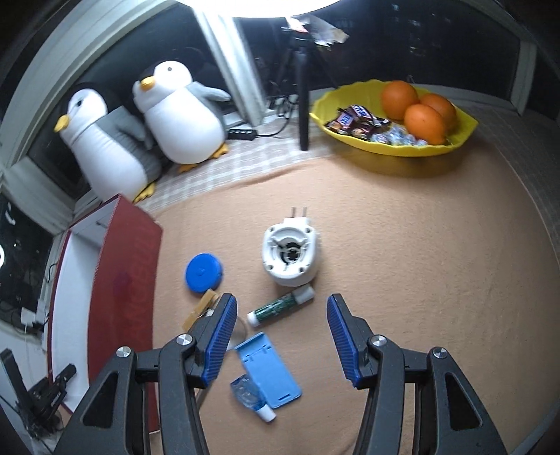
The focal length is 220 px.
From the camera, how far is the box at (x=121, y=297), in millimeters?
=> 202 millimeters
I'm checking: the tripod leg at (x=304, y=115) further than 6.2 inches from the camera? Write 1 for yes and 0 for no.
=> 1
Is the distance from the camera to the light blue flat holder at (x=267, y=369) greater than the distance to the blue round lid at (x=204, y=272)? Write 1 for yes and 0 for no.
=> 0
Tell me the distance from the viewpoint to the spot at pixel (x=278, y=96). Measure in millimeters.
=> 356 millimeters
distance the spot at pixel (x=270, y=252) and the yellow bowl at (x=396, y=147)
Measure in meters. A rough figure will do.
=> 0.20 meters
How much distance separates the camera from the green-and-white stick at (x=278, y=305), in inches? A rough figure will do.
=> 8 inches
